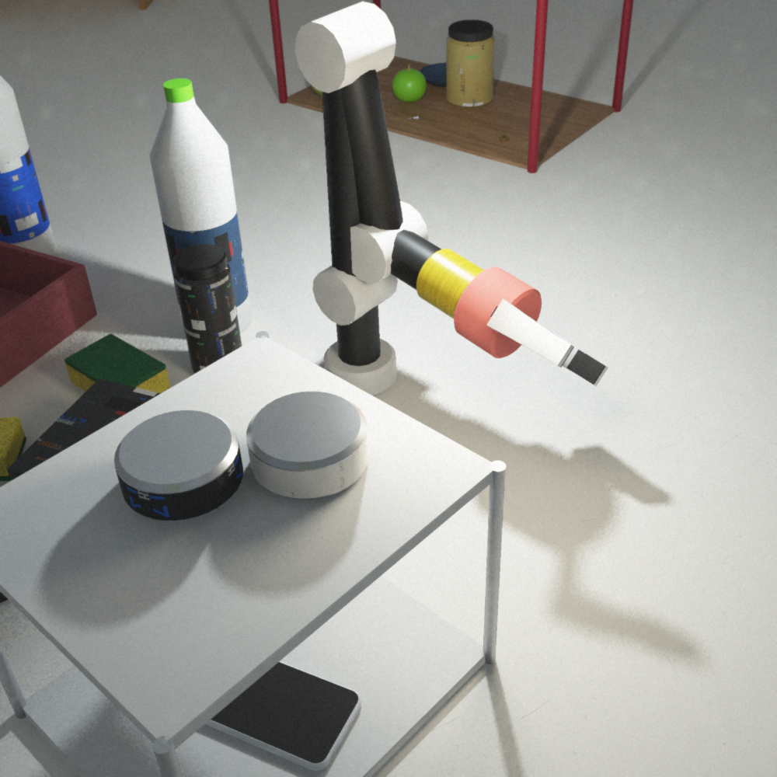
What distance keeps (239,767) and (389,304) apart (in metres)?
0.667

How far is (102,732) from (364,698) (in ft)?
0.686

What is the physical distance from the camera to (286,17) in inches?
87.52

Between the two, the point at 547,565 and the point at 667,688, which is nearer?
the point at 667,688

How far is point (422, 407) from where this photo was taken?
1109mm

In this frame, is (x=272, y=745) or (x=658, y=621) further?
(x=658, y=621)

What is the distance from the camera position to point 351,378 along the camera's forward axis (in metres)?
1.105

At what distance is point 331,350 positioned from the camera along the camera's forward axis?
1.142 m

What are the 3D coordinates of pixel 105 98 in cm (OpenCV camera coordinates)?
(-53.8, -55.2, 187.5)

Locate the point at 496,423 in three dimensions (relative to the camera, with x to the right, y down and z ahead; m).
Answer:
(0.119, 0.038, 1.083)

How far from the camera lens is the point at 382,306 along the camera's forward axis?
4.181 ft

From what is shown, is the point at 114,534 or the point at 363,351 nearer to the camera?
the point at 114,534

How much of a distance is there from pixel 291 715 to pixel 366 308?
447 mm

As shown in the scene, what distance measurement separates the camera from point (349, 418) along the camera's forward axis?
69.5 cm

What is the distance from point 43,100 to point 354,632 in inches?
55.97

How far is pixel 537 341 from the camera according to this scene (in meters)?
0.870

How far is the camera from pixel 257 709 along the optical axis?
0.785m
